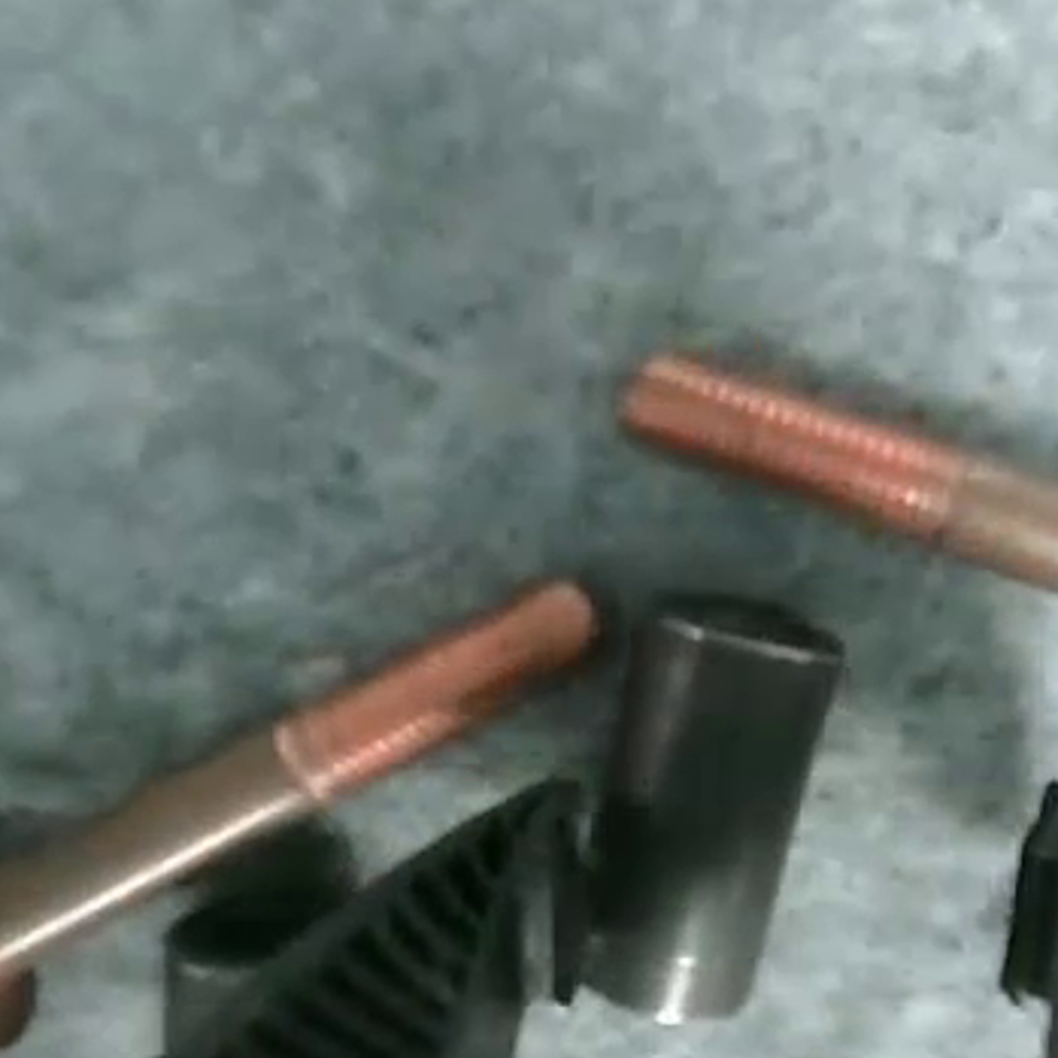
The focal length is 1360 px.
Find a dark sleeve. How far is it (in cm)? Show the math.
Position in the image: (713, 807)
Opposite edges: (600, 781), (793, 834)
Size in the image = √((793 − 600)² + (834 − 781)²) = 200 px
True size ≈ 1.6 cm
Depth = focal length × true size ÷ size in the image = 1360 × 1.6 ÷ 200 = 10.9 cm
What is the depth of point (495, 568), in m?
0.125
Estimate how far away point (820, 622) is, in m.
0.125
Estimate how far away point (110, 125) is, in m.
0.121
